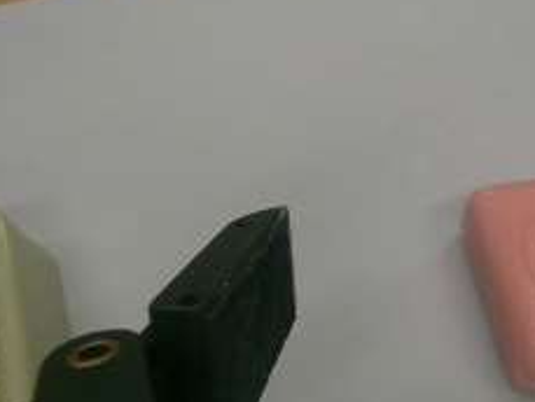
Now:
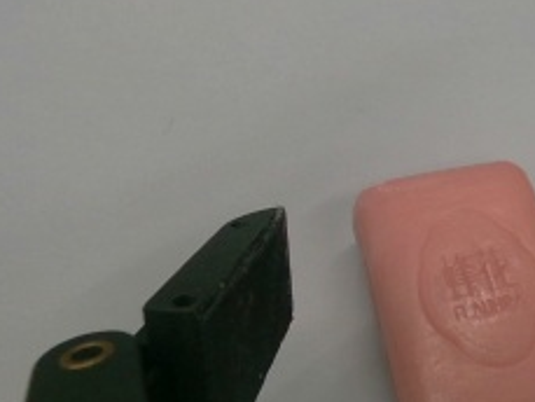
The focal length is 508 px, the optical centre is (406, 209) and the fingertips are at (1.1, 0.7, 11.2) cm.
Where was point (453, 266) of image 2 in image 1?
out of view
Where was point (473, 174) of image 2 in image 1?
out of view
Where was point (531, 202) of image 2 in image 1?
out of view
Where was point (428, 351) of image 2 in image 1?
[532, 297]
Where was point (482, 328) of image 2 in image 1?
out of view
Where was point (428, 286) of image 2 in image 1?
[528, 255]
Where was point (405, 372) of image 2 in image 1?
[514, 311]
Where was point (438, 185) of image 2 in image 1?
[528, 190]
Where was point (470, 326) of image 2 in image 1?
out of view
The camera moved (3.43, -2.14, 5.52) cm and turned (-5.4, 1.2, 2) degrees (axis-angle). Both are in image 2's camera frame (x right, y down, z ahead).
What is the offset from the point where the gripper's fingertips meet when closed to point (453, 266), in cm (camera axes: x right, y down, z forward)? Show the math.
Match in image 1: out of view, so can't triangulate
Depth by eye ≈ 13.0 cm
Right of the camera = (x - centre x) · depth / focal length = (453 - 406) · 13.0 / 508 = 1.2 cm
Down from the camera = (y - centre y) · depth / focal length = (266 - 209) · 13.0 / 508 = 1.5 cm
Offset = (right, down, depth) - fingertips = (1.2, 1.5, 13.0) - (1.1, 0.7, 11.2) = (0.1, 0.8, 1.8) cm
Between the fingers? maybe
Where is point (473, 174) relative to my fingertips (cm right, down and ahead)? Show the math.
Match in image 1: out of view, so can't triangulate
Depth by eye ≈ 14.6 cm
Right of the camera = (x - centre x) · depth / focal length = (473 - 406) · 14.6 / 508 = 1.9 cm
Down from the camera = (y - centre y) · depth / focal length = (174 - 209) · 14.6 / 508 = -1.0 cm
Offset = (right, down, depth) - fingertips = (1.9, -1.0, 14.6) - (1.1, 0.7, 11.2) = (0.8, -1.7, 3.4) cm
Between the fingers? no
